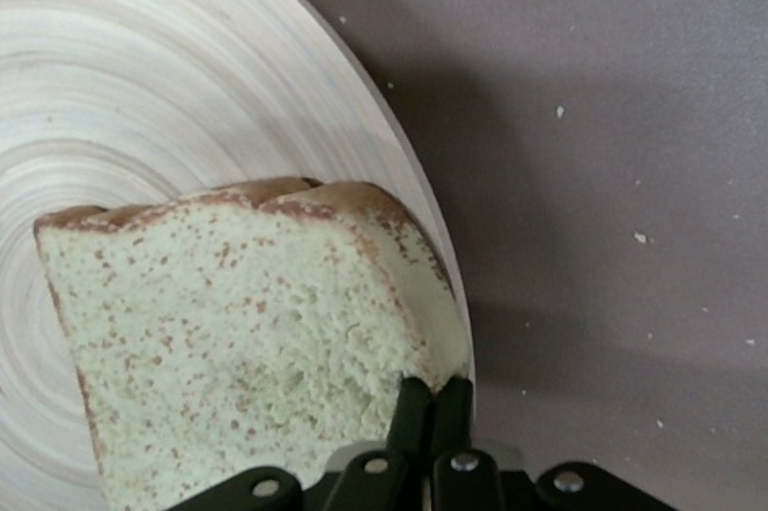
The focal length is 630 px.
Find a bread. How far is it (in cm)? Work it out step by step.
Pixel: (248, 324)
Endpoints: (227, 187), (299, 478)
Size in the image = √((299 - 227)² + (478 - 187)²) = 300 px
Physical size ≈ 8.1 cm
Distance = focal length × physical size / size in the image = 630 × 8.1 / 300 = 17.0 cm
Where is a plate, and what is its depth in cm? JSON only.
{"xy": [139, 64], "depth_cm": 18.6}
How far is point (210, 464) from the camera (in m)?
0.179
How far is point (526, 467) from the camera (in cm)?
21.1
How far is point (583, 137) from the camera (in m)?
0.190
